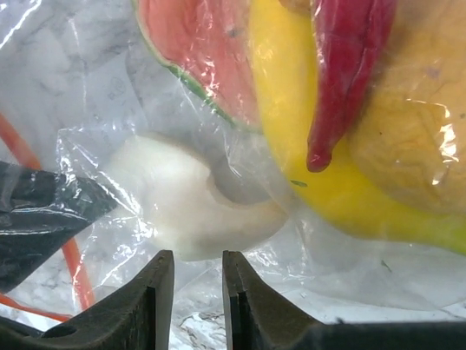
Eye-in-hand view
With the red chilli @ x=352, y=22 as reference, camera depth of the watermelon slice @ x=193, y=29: farther.
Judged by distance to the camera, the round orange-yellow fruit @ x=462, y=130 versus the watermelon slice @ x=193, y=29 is closer.
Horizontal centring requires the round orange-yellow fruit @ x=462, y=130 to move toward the left.
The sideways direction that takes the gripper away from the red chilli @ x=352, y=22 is left.
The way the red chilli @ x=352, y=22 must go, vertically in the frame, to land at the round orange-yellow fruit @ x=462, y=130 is down.
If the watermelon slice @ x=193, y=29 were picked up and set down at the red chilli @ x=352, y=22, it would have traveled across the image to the right.
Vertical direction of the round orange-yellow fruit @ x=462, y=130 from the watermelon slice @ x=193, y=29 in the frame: down
